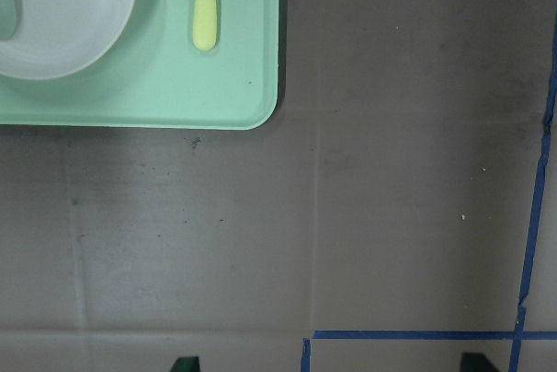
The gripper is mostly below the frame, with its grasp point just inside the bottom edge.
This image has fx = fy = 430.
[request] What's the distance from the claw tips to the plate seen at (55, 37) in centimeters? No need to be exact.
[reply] 40 centimetres
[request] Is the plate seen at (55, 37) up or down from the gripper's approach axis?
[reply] up
